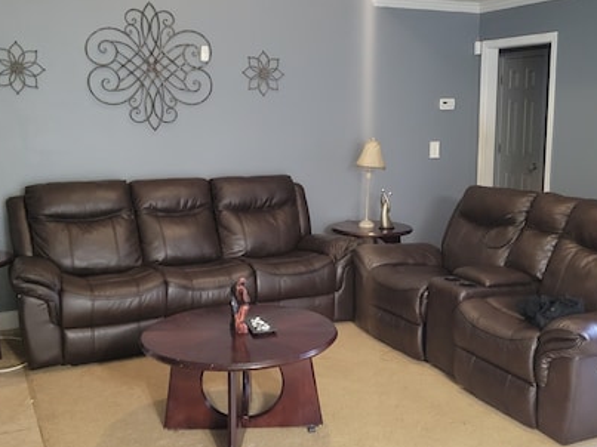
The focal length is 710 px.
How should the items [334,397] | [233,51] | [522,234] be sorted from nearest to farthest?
[334,397] → [522,234] → [233,51]

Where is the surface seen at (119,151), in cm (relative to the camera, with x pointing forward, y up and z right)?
(471, 48, -119)

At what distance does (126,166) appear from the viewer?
4.74 m

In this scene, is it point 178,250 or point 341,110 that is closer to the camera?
point 178,250

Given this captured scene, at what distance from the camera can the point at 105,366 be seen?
3.87 meters

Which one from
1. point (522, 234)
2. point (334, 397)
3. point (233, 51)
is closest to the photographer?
point (334, 397)

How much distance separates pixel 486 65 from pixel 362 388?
3292 millimetres

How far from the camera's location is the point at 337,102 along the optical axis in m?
5.34

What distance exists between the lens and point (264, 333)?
2960 mm

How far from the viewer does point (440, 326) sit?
3716mm

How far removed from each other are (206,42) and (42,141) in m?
1.28

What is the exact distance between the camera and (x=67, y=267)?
13.6 feet

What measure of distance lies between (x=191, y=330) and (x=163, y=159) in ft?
6.79

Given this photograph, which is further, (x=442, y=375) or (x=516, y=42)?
(x=516, y=42)

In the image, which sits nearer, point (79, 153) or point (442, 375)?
point (442, 375)

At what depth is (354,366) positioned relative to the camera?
3.87 meters

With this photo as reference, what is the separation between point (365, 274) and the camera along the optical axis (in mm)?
4397

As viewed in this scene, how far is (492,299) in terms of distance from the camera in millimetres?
3545

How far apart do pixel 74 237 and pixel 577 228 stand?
2846 millimetres

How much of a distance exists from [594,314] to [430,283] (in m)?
1.00

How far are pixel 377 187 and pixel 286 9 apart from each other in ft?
4.98

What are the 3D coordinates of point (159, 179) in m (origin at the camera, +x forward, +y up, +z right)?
(4.65, 0.29, -0.91)

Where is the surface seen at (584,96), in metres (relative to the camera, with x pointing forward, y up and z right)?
(4.83, 0.87, 1.97)
